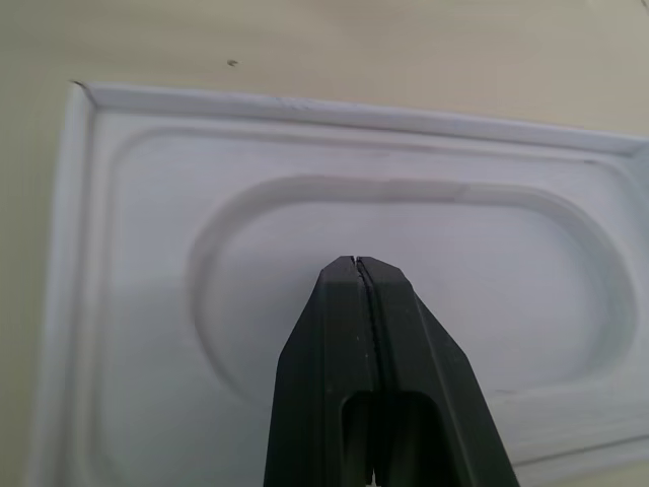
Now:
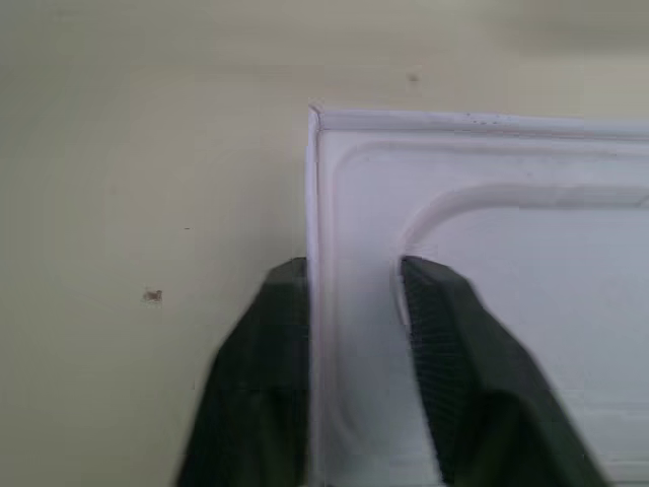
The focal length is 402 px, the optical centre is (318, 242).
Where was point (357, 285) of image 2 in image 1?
[117, 325]
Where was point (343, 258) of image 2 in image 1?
[101, 292]
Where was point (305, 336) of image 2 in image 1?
on the gripper
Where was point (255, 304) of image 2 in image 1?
on the gripper
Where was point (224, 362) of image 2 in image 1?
on the gripper
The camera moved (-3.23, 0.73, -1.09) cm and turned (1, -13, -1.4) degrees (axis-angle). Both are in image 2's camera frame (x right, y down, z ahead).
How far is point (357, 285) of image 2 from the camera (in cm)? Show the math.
In image 1: (117, 325)
Lens distortion: small
Without the rotation = (117, 325) rotated by (-1, 13, 1.4) degrees = (219, 322)
Disparity in x = 219 - 357 = -138 px
Pixels from centre = 219 - 318 = -99 px
Depth = (focal length * move right - pixels from centre * move ahead) / disparity = (402 * (-3.23) - (-99) * (-1.09)) / (-138) = (-1298.46 - 107.91) / (-138) = -1406.37 / (-138) = 10.2 cm
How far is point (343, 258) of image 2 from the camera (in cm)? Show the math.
In image 1: (101, 292)
Lens distortion: small
Without the rotation = (101, 292) rotated by (-1, 13, 1.4) degrees = (206, 291)
Disparity in x = 206 - 343 = -137 px
Pixels from centre = 206 - 318 = -112 px
Depth = (focal length * move right - pixels from centre * move ahead) / disparity = (402 * (-3.23) - (-112) * (-1.09)) / (-137) = (-1298.46 - 122.08) / (-137) = -1420.54 / (-137) = 10.4 cm
